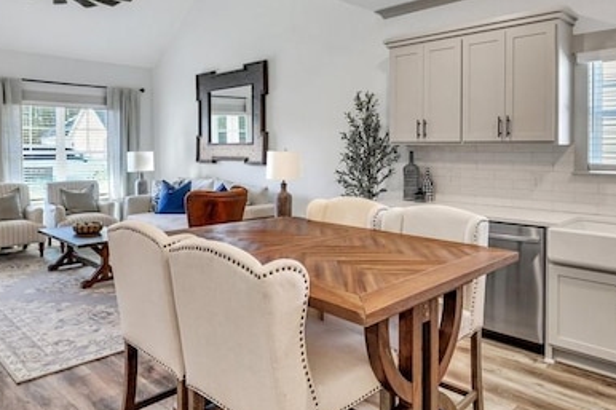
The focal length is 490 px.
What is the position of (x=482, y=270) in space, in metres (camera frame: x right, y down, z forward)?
(0.69, 0.25, 1.94)

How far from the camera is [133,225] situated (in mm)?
1903

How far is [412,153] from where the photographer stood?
4.41 metres

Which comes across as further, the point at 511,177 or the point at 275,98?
the point at 275,98

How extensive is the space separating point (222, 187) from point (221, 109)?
1.17 metres

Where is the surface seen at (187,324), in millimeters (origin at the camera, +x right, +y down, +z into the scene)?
(-418, 407, 1732)

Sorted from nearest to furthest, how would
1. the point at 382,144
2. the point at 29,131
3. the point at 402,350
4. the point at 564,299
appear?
the point at 402,350, the point at 564,299, the point at 382,144, the point at 29,131

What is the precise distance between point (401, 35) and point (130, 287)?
3.03 metres

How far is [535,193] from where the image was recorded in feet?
12.2

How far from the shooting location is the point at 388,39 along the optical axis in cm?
414

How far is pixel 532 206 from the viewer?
3.73 metres

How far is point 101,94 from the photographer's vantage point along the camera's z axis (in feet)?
24.6

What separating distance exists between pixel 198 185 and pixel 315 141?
2.03 meters

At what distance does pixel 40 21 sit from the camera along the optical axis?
20.3 feet

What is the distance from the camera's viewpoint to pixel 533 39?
10.9ft

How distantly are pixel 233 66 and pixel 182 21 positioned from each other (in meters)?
1.53

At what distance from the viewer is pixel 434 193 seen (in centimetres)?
430

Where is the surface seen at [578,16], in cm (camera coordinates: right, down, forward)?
(194, -136, 338)

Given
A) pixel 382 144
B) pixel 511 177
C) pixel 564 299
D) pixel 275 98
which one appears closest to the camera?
pixel 564 299

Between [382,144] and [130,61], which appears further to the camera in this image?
[130,61]

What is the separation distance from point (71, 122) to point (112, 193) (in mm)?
1266

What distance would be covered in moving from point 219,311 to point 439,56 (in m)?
3.02

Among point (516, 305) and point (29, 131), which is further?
point (29, 131)
